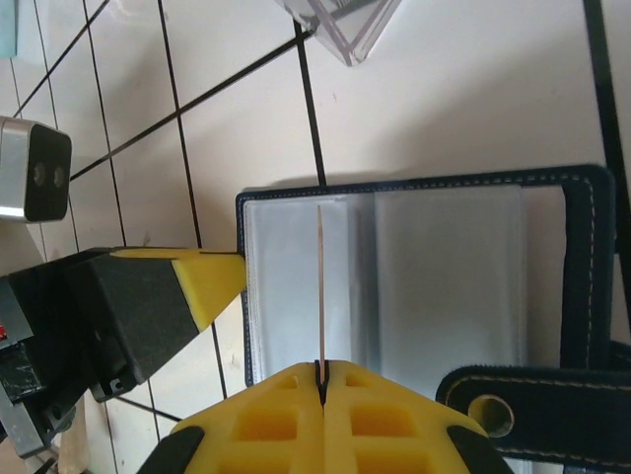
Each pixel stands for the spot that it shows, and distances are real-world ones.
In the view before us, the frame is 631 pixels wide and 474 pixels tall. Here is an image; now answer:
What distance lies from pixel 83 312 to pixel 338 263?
114 millimetres

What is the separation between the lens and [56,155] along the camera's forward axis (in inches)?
7.16

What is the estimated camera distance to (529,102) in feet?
0.376

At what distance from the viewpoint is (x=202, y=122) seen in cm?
21.8

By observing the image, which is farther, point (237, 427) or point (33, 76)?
point (33, 76)

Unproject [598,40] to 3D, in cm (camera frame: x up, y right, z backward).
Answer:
(5.3, 7.6, -10.3)

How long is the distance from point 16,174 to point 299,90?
4.82 inches

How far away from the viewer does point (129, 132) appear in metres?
0.273

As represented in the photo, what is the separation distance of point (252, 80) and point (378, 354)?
138 millimetres

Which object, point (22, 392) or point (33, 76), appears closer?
point (22, 392)

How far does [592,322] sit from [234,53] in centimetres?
18.7

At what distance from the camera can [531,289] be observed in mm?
120

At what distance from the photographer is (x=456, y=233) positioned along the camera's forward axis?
127 mm

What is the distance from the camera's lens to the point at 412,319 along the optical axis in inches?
5.49

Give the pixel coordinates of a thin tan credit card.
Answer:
(320, 286)

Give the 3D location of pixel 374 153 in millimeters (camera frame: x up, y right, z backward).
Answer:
(34, 23, -150)

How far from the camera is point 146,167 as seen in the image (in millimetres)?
263

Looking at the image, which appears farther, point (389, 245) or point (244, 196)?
point (244, 196)
